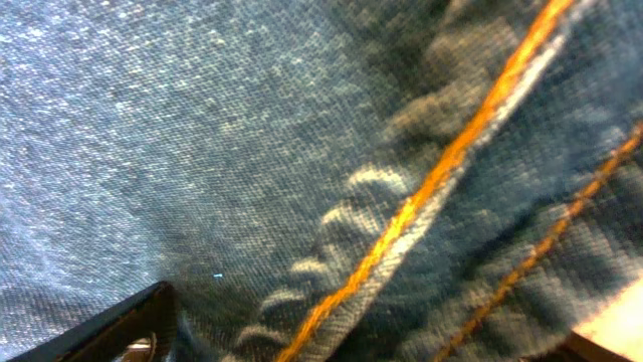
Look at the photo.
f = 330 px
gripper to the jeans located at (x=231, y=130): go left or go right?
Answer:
Left
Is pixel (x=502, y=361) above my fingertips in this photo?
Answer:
No
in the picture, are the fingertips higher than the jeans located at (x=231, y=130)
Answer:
No
